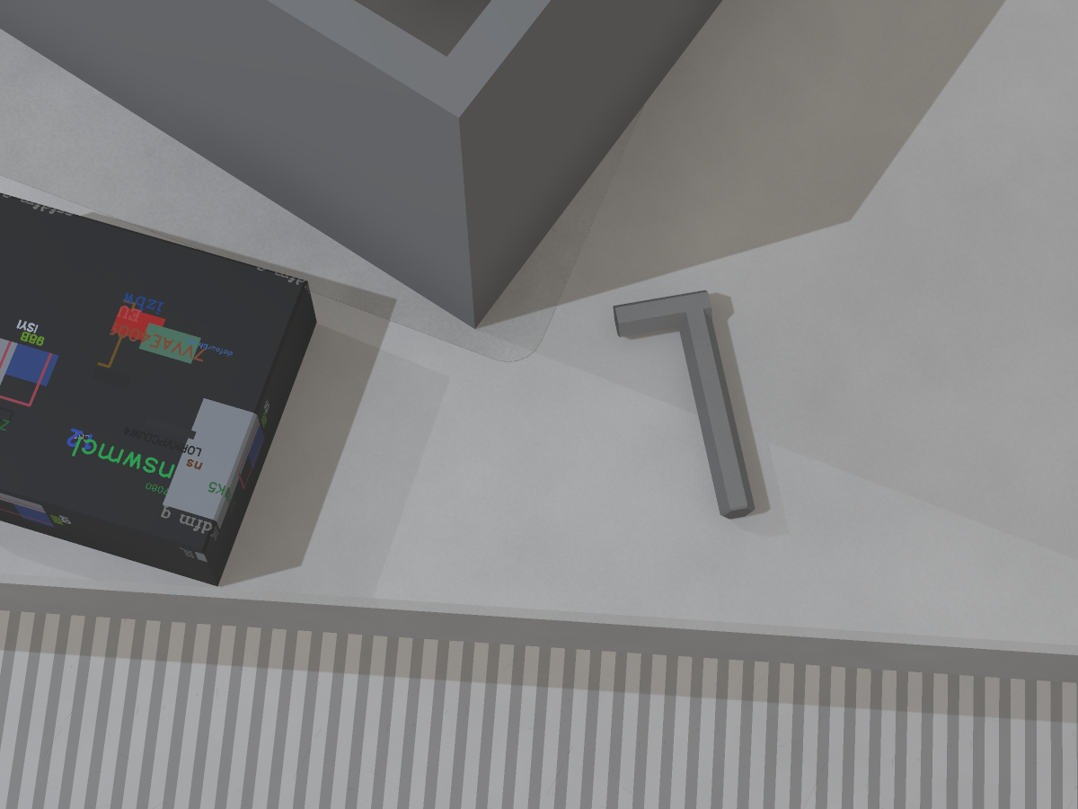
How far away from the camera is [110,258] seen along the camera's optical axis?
647 millimetres

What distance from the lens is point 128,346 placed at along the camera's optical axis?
25.13 inches

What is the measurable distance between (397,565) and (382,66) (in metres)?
0.144

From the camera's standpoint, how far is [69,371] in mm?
636

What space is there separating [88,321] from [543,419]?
12.0cm

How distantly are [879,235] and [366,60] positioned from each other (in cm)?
17.7

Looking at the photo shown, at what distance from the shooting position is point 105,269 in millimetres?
646

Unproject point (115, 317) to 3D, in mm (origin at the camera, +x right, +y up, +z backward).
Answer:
(-108, 22, -641)

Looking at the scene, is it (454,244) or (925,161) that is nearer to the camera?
(454,244)

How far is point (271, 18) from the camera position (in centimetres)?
57.7

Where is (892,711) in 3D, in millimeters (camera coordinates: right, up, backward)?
(225, -195, -1598)

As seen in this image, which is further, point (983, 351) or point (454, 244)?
point (983, 351)

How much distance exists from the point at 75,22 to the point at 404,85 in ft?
0.454

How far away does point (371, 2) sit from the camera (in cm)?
70.3

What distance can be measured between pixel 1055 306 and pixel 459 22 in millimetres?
181

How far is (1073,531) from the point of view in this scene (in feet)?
2.129

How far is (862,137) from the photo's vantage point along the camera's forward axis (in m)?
0.690

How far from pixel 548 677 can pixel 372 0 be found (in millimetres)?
950

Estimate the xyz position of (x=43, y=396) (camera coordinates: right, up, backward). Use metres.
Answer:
(-0.125, 0.002, -0.633)

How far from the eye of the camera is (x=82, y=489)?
24.58 inches
